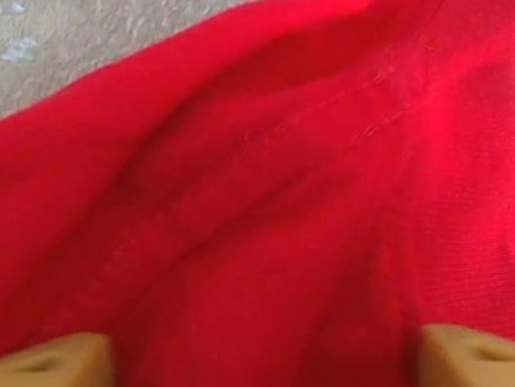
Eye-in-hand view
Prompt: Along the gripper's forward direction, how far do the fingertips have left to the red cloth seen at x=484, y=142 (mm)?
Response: 24

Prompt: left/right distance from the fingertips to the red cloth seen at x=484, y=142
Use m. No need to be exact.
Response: 0.04 to the right

